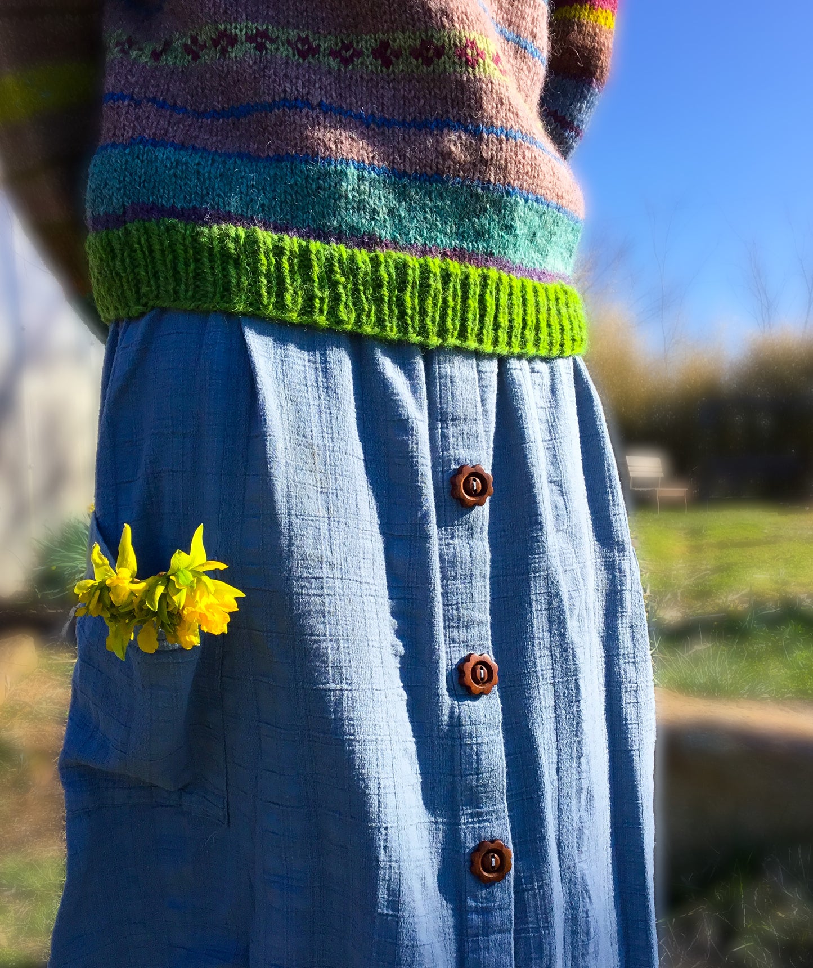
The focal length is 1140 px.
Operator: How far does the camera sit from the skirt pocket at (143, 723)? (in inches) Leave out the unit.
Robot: 33.3
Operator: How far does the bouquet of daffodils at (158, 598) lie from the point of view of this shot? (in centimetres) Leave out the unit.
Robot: 80.8
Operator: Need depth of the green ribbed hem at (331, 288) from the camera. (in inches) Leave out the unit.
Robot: 34.4
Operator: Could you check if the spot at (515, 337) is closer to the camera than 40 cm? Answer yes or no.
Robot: No
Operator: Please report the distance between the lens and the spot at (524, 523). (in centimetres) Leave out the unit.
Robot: 94.1
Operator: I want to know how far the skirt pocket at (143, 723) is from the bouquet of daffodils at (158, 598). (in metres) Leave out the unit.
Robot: 0.105
